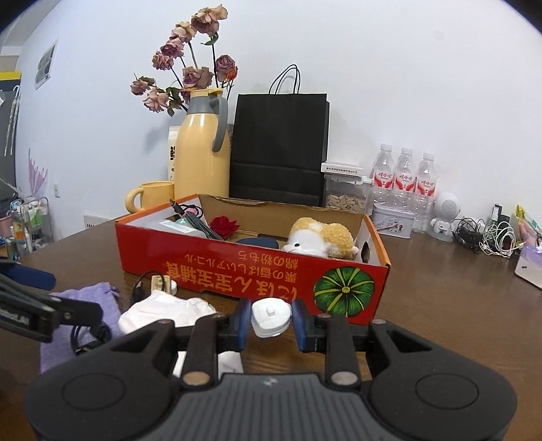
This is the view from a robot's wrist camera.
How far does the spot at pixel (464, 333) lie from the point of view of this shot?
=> 21.8 cm
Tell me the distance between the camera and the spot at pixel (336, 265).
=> 22.4 cm
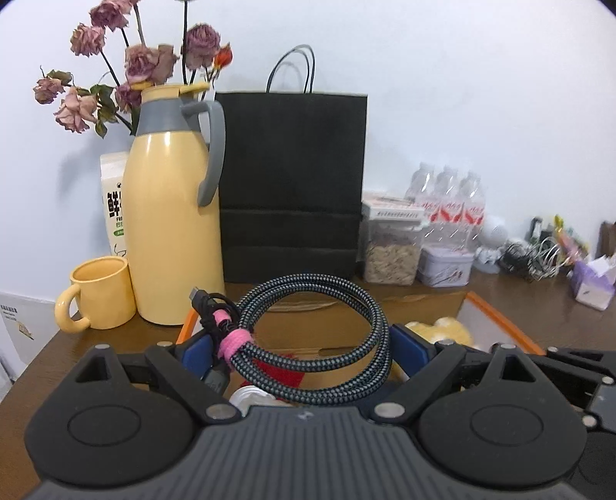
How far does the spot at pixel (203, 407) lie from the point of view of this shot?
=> 6.0 cm
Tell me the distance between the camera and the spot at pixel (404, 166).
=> 56.3 cm
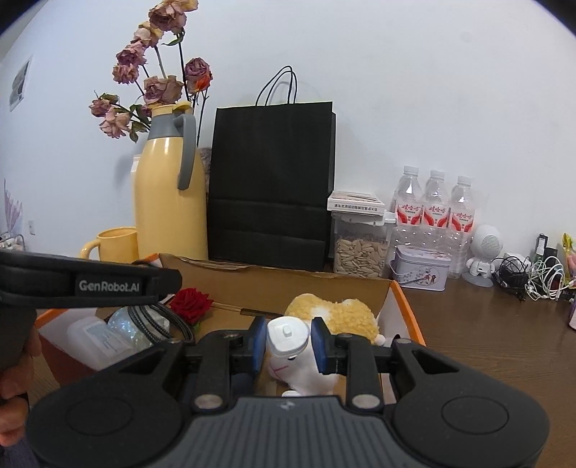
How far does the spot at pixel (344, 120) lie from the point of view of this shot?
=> 52.6 cm
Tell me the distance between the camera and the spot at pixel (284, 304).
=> 34.1 cm
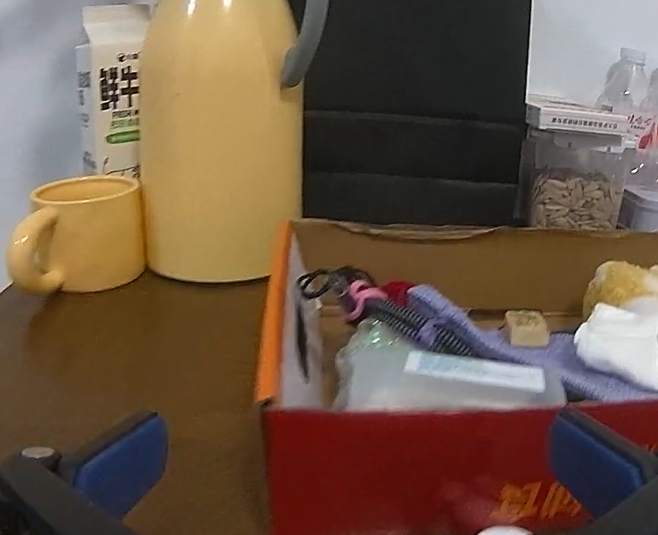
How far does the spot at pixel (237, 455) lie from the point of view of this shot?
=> 27.8 cm
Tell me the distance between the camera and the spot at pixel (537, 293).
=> 42.7 cm
